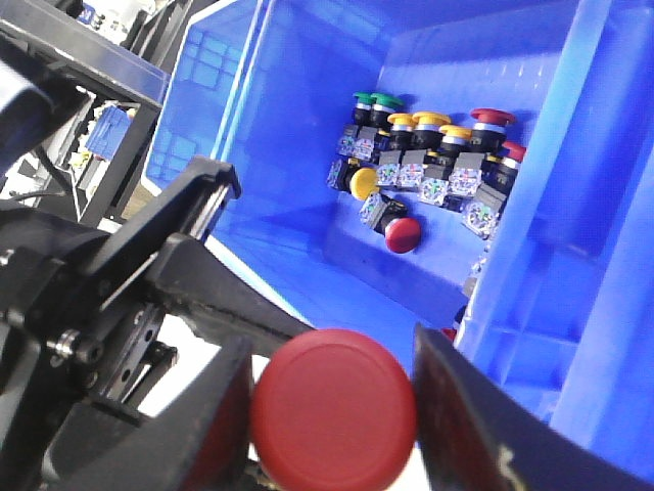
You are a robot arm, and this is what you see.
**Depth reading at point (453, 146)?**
16.2 inches, roughly.

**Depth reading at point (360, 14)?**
22.2 inches, roughly.

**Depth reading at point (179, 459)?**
3.1 inches, roughly.

